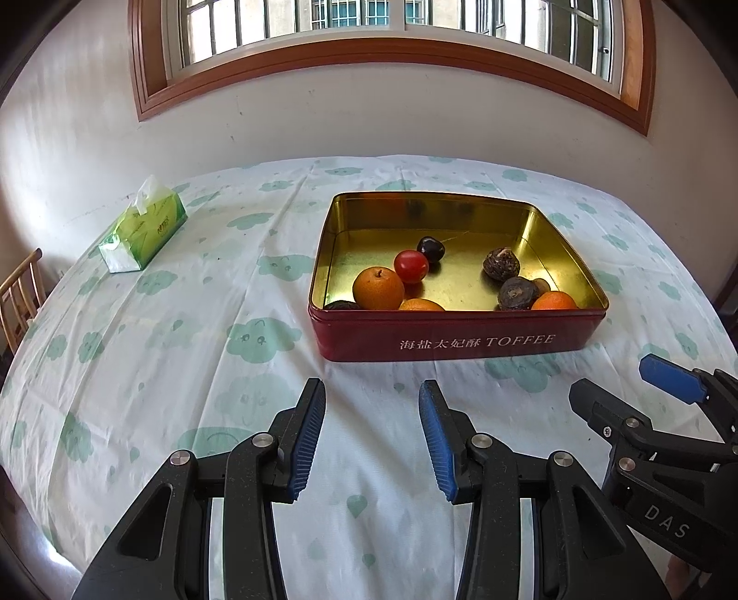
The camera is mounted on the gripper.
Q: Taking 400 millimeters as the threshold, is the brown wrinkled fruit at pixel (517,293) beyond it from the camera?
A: no
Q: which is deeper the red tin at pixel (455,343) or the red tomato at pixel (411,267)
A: The red tomato.
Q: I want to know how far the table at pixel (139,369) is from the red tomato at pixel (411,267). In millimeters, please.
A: Straight line: 270 millimeters.
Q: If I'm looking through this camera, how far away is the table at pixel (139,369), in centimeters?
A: About 19.2 centimeters from the camera.
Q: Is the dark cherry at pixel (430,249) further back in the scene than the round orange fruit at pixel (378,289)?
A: yes
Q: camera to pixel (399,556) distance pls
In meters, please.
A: 0.112 meters.
